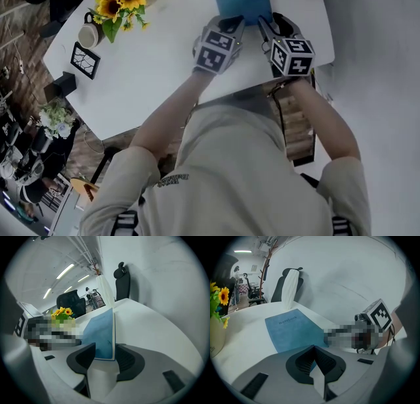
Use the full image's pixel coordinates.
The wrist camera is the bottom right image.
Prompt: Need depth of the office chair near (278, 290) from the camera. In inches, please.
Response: 22.4 inches

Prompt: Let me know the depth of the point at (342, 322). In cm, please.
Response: 48.2 centimetres

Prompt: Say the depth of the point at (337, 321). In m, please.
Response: 0.505 metres

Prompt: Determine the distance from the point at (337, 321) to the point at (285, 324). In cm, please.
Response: 49.5 centimetres

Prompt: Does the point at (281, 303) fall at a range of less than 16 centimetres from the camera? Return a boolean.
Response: False

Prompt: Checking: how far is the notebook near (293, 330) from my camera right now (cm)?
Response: 15.0 centimetres

